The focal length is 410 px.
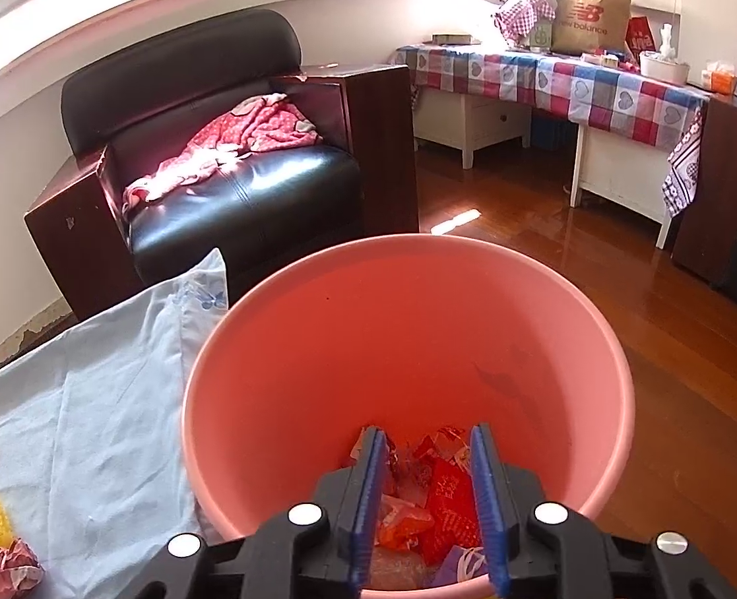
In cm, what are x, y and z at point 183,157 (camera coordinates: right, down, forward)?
(-52.7, -40.1, 101.0)

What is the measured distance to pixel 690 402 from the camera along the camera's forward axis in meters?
0.625

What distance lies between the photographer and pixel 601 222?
3.916ft

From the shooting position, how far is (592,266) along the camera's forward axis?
1.019 m

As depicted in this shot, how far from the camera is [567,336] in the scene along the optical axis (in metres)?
0.214

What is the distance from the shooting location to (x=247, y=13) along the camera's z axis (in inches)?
43.00

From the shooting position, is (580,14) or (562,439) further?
(580,14)

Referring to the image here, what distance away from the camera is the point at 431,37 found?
5.262 feet

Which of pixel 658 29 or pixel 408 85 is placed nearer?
pixel 408 85

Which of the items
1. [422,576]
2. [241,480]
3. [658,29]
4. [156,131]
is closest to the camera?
[241,480]

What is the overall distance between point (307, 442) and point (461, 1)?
1778mm

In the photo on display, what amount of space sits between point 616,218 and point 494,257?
1.262 meters

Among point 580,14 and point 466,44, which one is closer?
point 580,14

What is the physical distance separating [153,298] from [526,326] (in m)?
0.294

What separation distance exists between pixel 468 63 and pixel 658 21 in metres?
0.918

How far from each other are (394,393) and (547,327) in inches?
5.78

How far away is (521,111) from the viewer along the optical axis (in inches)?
64.70

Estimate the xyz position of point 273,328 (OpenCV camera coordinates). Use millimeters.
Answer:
(-61, 17, 255)

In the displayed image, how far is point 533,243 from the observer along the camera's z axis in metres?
1.138

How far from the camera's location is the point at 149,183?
0.910m

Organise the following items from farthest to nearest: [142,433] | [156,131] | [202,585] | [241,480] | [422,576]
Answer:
[156,131] → [422,576] → [142,433] → [241,480] → [202,585]

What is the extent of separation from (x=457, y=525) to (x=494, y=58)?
1442mm

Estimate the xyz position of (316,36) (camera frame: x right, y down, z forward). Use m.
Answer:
(-0.240, -1.032, 1.347)
